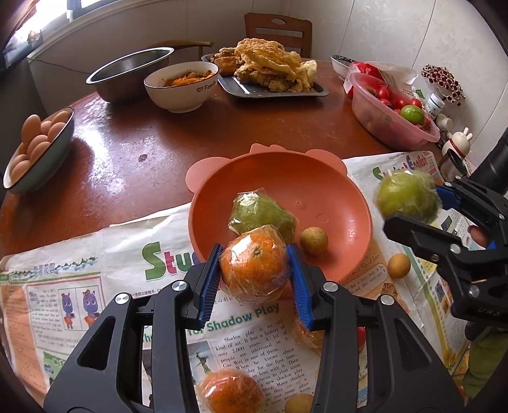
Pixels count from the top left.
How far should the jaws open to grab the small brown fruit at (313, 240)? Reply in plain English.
Around 2.3 centimeters across.
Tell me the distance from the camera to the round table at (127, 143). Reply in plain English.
I'd estimate 21.8 centimeters.
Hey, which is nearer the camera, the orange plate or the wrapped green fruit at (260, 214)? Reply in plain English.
That would be the wrapped green fruit.
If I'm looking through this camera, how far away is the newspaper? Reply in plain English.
Looks like 11.8 centimeters.
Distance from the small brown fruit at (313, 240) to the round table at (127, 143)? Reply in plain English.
Just about 25.6 centimeters.
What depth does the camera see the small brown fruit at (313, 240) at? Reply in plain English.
I'd estimate 14.7 centimeters.
